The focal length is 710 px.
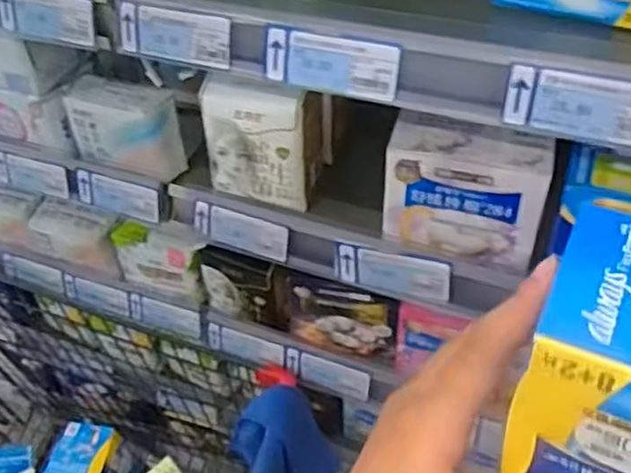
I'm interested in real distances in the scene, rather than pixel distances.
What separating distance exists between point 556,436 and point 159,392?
0.789m

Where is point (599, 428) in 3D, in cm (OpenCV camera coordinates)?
(8.7, 5.9, 23.6)

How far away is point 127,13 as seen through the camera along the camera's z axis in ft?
1.689

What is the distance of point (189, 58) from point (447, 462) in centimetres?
35.2

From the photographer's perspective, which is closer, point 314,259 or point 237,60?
point 237,60

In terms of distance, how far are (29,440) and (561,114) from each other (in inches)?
40.51

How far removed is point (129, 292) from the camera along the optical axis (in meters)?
0.857

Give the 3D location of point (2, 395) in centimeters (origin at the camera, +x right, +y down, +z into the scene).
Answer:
(-52.1, 26.3, 117.1)

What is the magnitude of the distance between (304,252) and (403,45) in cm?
24.4

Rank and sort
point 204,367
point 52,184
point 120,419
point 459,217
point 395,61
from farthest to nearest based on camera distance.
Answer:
1. point 120,419
2. point 204,367
3. point 52,184
4. point 459,217
5. point 395,61

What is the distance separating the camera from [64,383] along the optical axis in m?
1.138

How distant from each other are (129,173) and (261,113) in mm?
168

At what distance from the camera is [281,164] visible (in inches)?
24.09

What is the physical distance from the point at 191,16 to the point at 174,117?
16.8 cm

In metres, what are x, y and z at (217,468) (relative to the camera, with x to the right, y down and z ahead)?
(-0.143, 0.330, 1.044)

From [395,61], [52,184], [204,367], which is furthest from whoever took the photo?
[204,367]

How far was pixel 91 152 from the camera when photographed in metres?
0.688

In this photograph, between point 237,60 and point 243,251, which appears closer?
point 237,60

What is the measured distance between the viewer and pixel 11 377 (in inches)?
45.46

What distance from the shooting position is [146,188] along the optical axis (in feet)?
2.215

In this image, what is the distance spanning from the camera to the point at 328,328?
75.7 centimetres

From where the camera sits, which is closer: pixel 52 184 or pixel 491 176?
pixel 491 176

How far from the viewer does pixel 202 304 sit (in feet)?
2.682
